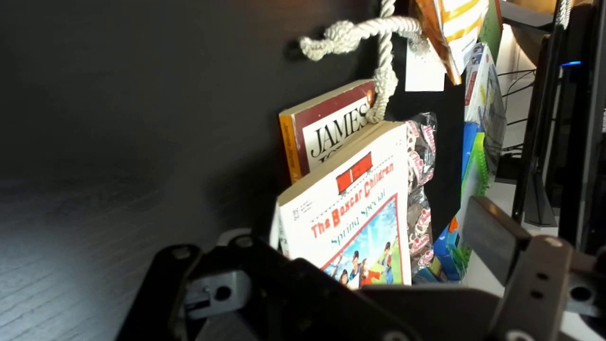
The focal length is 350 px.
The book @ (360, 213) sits 24.9 centimeters from the camera.
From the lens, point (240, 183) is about 21.1 centimeters away.
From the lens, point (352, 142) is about 24.9 centimeters away.
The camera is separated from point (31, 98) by 12.7 centimeters.
